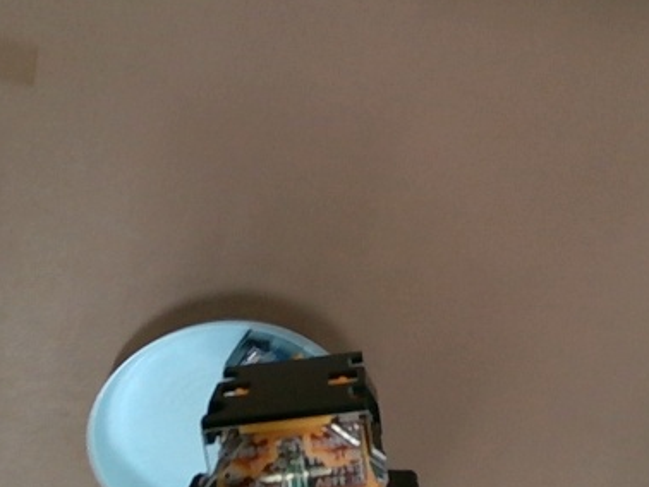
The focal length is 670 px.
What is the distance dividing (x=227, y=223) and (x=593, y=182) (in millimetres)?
243

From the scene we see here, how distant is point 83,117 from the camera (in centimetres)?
38.7

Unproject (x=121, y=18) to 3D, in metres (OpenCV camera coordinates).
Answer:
(-0.111, -0.123, 0.370)

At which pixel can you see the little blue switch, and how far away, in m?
(251, 348), 0.438 m

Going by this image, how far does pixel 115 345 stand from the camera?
0.445 meters

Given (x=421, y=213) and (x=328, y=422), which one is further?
(x=421, y=213)

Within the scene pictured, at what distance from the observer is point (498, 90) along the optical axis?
0.408 metres

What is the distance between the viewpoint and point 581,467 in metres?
0.535

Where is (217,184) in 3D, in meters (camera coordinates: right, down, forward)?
(-0.065, -0.036, 0.411)

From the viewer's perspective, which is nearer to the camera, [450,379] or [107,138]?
[107,138]

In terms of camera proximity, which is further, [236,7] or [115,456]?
[115,456]

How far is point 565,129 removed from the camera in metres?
0.423

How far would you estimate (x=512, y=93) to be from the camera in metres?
0.410

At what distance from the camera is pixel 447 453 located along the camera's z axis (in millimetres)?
512

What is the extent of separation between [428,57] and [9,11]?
233 mm

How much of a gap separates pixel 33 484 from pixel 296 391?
1.366 ft

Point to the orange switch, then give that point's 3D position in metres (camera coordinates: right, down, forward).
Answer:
[294,460], at (-0.006, 0.043, 0.132)

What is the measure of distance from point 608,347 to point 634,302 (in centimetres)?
3.9

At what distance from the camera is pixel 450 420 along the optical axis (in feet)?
1.641
